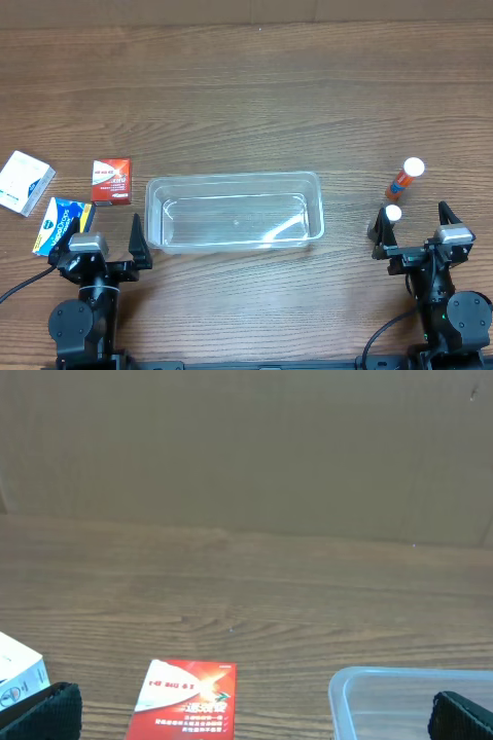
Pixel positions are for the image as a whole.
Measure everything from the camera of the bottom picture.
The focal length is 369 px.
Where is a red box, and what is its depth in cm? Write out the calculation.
Location: (180, 721)
Endpoints: (131, 717), (234, 721)
Size in pixels = √((234 - 131)² + (721 - 717)²) = 103 px
Real size ≈ 7.1 cm
Depth = focal length × real size / size in pixels = 369 × 7.1 / 103 = 25.4 cm
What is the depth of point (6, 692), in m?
0.268
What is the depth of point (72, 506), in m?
0.604
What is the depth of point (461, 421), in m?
0.530
